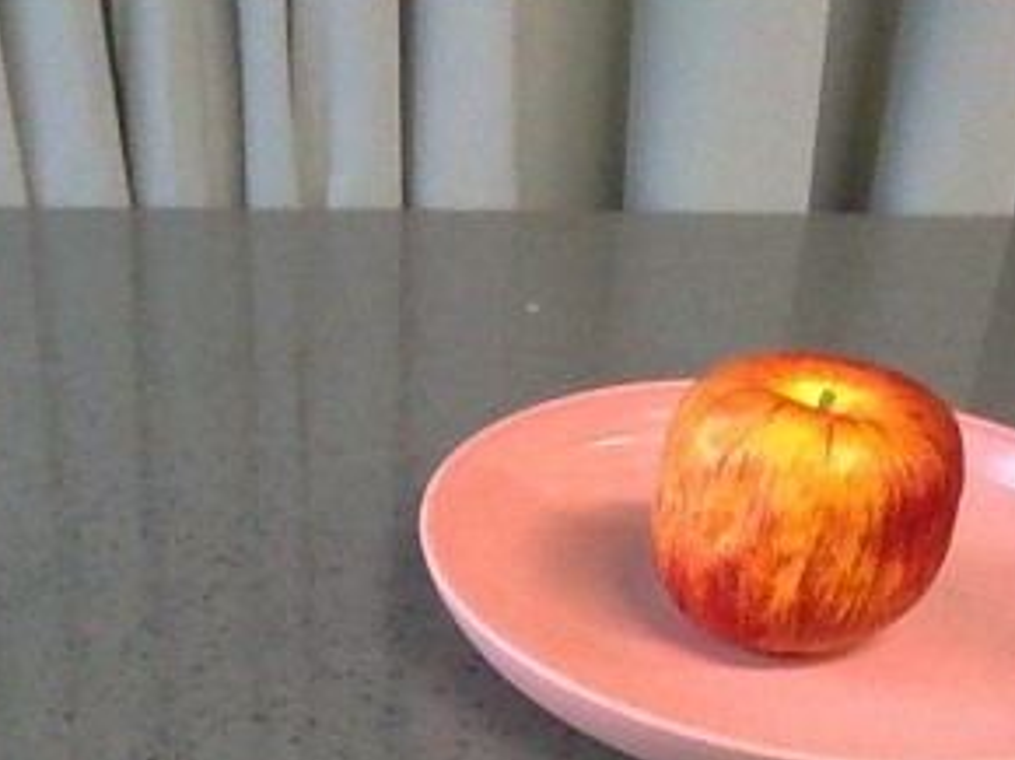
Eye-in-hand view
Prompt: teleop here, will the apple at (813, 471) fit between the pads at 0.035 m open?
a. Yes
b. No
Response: b

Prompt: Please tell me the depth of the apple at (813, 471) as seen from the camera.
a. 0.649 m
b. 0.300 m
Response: b

